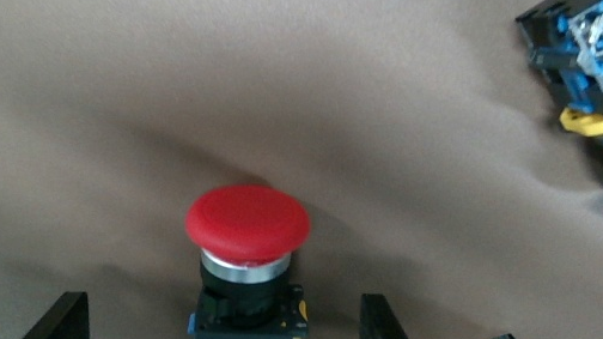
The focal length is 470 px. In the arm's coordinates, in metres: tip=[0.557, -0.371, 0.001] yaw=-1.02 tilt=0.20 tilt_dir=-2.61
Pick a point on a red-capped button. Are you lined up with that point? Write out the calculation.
Red-capped button: pixel (248, 280)
Where the gripper would land: (225, 304)
Error right in the image ≈ 0.010 m
Error up in the image ≈ 0.023 m
Image right, in the arm's axes = (cos(yaw), sin(yaw)) = (cos(-1.02), sin(-1.02)) = (0.523, -0.852)
Image up, in the arm's axes = (-sin(yaw), cos(yaw)) = (0.852, 0.523)
Move = error right × image right + error up × image up = 0.010 × (0.523, -0.852) + 0.023 × (0.852, 0.523) = (0.025, 0.004) m
New position = tip + move = (0.557, -0.371) + (0.025, 0.004) = (0.582, -0.367) m
Length of the move = √(0.025² + 0.004²) = 0.025 m
Lined up (within 0.02 m)? 0.025 ≥ 0.02, so no
